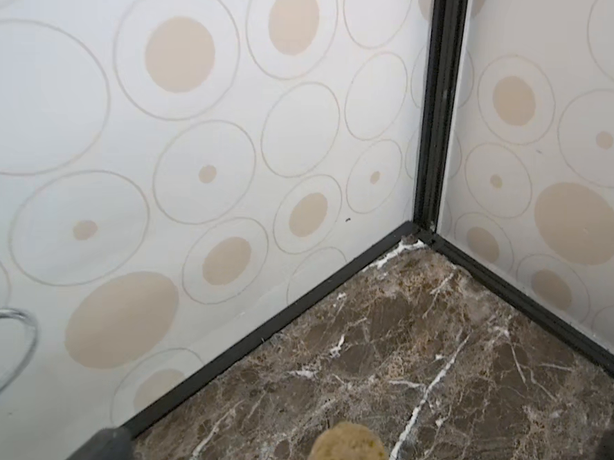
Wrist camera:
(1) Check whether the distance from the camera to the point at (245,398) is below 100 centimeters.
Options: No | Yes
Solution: Yes
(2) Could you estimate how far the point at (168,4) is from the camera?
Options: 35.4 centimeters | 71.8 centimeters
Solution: 35.4 centimeters
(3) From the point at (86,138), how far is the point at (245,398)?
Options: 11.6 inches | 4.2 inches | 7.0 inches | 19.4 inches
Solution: 11.6 inches
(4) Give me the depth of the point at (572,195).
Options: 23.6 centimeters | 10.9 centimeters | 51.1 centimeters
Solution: 51.1 centimeters
